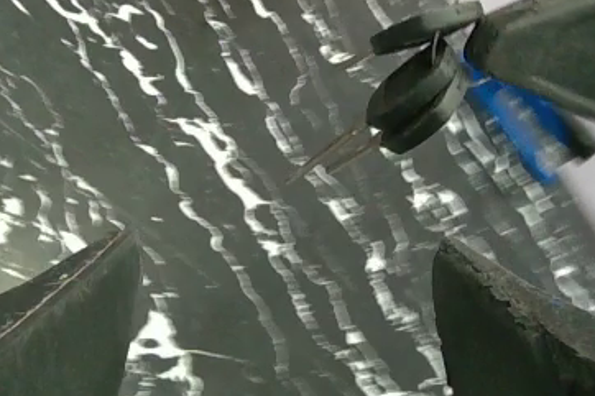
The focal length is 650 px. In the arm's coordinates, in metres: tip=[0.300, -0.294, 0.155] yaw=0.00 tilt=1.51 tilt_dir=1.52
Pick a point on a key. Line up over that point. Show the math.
Key: pixel (413, 32)
Where the gripper would land: (30, 391)
Gap right in the image ≈ 0.007 m
Gap up in the image ≈ 0.048 m
Image right, in the arm's axes = (cos(yaw), sin(yaw)) = (cos(0.00), sin(0.00)) = (1.000, 0.000)
Image up, in the arm's axes = (-sin(yaw), cos(yaw)) = (0.000, 1.000)
Move = gap right · image right + gap up · image up = 0.007 · (1.000, 0.000) + 0.048 · (0.000, 1.000) = (0.007, 0.048) m
New position = tip + move = (0.300, -0.294) + (0.007, 0.048) = (0.307, -0.246) m
Distance to move = √(0.007² + 0.048²) = 0.049 m
Lined up already (within 0.02 m)? 0.049 ≥ 0.02, so no
